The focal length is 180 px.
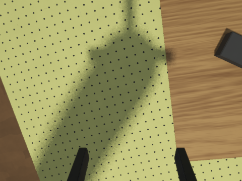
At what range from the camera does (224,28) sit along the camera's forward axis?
0.877 feet

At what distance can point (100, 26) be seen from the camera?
0.296m

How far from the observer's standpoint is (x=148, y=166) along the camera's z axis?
32.0 centimetres

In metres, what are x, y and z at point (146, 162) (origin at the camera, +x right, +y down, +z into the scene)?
(0.046, 0.131, 0.319)

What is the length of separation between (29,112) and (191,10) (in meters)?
0.334

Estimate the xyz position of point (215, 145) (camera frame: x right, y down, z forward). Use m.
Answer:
(0.163, 0.094, 0.295)

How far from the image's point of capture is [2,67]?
1.083ft

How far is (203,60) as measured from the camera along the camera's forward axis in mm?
278

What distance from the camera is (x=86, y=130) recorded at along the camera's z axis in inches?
12.83

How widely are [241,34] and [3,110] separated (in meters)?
1.396

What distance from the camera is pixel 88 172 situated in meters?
0.338

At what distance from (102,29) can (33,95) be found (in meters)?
0.173

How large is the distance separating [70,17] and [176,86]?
0.214m

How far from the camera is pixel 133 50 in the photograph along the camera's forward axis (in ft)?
0.964

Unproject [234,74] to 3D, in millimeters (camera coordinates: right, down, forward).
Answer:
(183, -26, 275)
